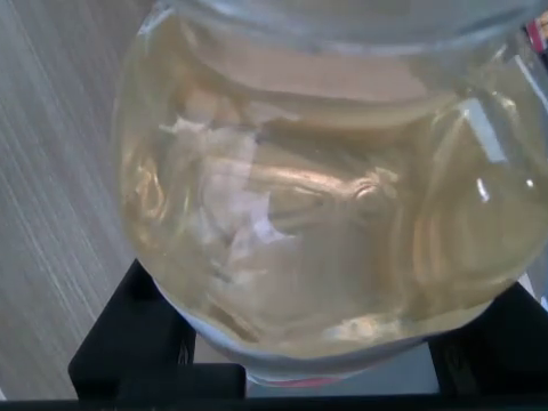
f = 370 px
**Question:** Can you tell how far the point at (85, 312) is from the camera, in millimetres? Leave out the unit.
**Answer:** 316

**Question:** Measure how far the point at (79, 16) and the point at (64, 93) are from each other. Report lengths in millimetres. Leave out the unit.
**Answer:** 91

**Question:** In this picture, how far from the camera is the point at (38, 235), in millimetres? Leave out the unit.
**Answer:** 303

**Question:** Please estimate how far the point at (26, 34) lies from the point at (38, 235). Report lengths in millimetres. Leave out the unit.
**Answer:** 184

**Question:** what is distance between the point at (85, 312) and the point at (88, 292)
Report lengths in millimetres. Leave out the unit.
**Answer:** 16

